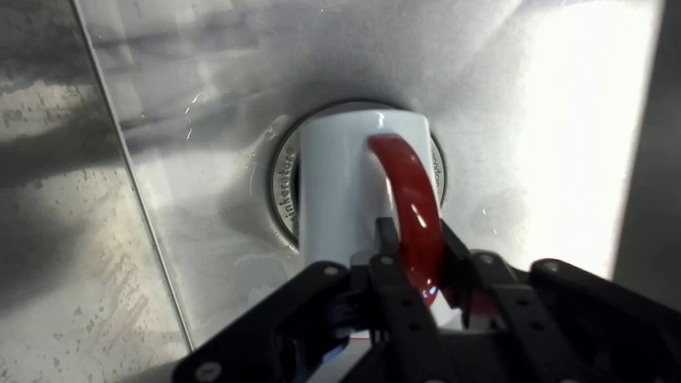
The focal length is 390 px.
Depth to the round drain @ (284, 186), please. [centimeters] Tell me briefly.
In camera coordinates, the round drain @ (284, 186) has a depth of 25.6 centimeters.
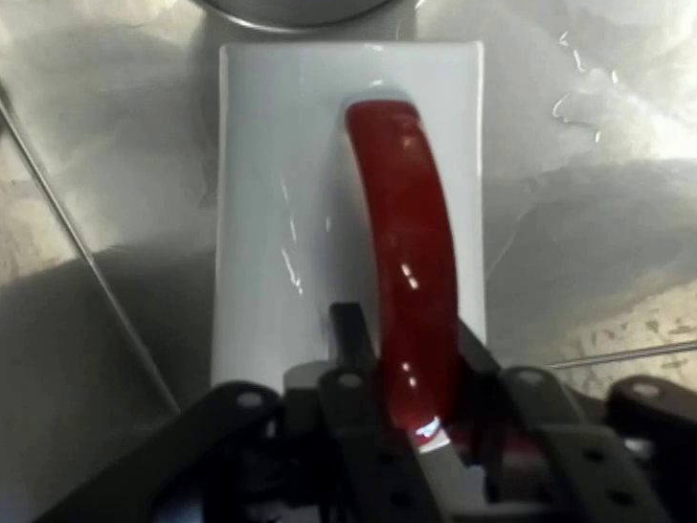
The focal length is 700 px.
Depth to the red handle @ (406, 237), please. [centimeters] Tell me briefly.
In camera coordinates, the red handle @ (406, 237) has a depth of 14.3 centimeters.
